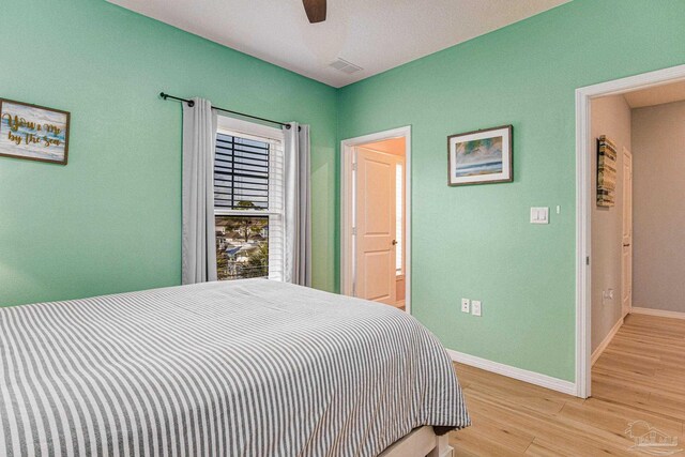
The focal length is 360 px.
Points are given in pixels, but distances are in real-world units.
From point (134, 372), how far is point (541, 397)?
255 centimetres

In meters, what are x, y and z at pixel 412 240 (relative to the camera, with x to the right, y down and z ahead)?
(0.67, 0.11, 3.46)

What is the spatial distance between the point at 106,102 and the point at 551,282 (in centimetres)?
341

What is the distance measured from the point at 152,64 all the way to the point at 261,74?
0.98m

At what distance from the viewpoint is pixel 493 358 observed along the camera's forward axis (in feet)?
9.56

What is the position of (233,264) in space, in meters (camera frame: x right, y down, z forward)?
(-0.98, 0.33, 3.28)

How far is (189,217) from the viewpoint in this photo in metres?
2.86

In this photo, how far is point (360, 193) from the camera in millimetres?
4203

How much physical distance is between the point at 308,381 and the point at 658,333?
4.39 metres

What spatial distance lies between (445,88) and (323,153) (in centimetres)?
142

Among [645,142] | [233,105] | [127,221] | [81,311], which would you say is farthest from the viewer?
[645,142]

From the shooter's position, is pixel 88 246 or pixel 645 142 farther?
pixel 645 142

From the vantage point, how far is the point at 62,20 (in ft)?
7.68

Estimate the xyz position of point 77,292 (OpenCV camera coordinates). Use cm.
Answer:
(-176, 43, 240)

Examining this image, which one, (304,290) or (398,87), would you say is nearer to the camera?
(304,290)

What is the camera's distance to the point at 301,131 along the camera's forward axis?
3.66m

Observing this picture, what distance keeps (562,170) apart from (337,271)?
2413mm

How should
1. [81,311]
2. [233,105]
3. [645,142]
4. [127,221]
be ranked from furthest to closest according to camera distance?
[645,142]
[233,105]
[127,221]
[81,311]

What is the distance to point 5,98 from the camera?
215 centimetres

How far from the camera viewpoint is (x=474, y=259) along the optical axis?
303cm

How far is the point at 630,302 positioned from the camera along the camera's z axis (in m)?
4.72

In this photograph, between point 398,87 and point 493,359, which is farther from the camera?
point 398,87

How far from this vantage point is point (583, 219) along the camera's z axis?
2.45 m
